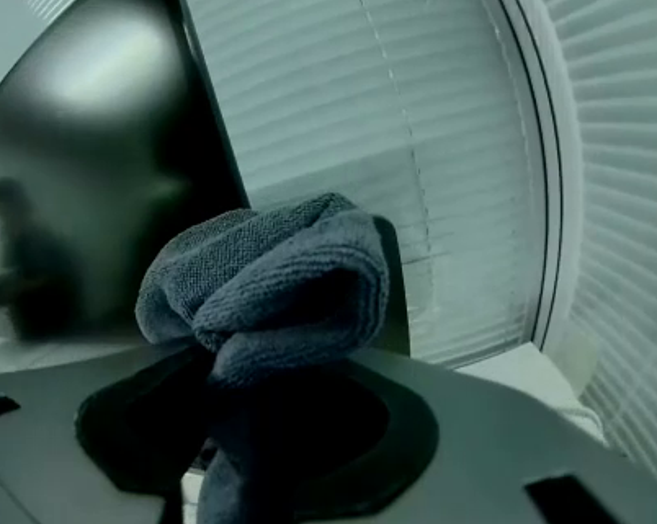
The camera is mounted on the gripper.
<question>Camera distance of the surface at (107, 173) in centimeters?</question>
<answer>9.2 cm</answer>
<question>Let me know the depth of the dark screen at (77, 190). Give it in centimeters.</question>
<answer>8.9 cm</answer>
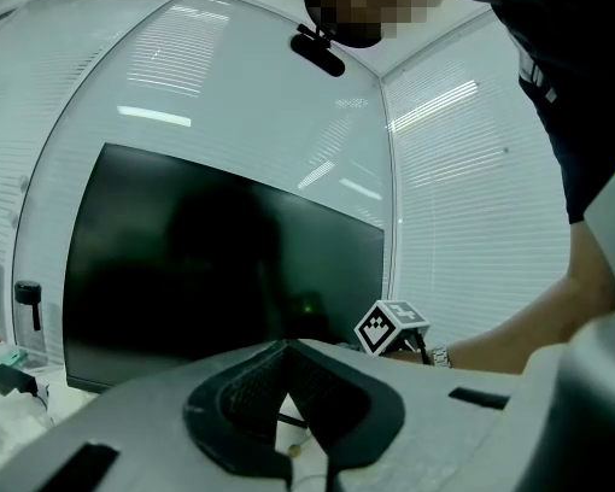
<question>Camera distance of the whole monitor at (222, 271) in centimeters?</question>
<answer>25.6 cm</answer>
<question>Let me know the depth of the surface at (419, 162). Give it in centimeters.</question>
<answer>78.2 cm</answer>
